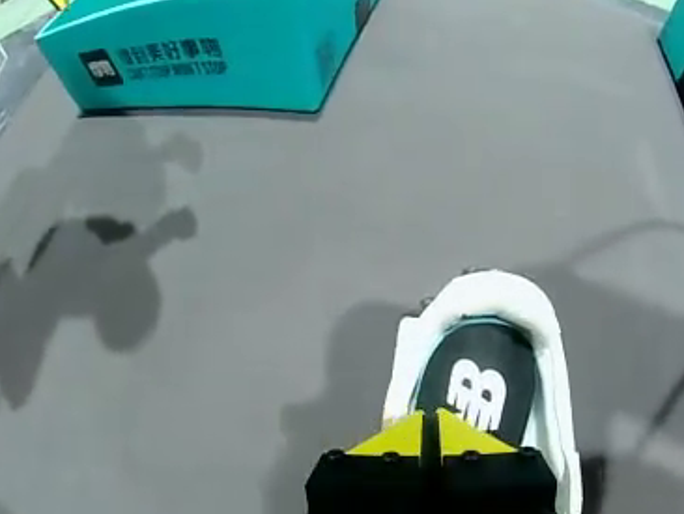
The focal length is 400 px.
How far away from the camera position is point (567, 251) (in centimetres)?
26.6

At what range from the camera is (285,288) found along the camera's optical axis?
29.0 cm

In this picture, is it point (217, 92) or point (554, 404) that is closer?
point (554, 404)

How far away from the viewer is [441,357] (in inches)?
6.74

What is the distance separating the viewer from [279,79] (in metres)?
0.33

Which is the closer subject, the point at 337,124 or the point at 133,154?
the point at 337,124

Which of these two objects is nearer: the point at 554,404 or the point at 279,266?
the point at 554,404

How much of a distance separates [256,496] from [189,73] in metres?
0.36

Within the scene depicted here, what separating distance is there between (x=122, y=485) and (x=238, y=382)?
14.3 cm

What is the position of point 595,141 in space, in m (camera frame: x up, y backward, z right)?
(0.113, -0.305, 0.231)

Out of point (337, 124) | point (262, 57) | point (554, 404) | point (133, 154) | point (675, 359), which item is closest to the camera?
point (554, 404)

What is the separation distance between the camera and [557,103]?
0.33 m

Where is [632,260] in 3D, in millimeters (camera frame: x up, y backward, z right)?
(-1, -253, 228)

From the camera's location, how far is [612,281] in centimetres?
25.0

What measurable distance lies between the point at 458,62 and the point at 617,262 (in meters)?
0.26

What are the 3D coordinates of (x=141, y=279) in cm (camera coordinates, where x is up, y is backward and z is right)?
(-1.7, -31.5, -17.7)

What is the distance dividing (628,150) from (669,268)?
126 millimetres

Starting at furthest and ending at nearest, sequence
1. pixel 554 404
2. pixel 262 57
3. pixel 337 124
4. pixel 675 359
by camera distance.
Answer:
1. pixel 337 124
2. pixel 262 57
3. pixel 675 359
4. pixel 554 404

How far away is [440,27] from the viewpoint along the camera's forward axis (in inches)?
15.66

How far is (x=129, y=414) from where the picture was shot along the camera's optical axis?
26.8cm

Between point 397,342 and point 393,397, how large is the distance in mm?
94

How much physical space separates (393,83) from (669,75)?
1.183 feet

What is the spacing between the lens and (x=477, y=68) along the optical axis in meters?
0.36
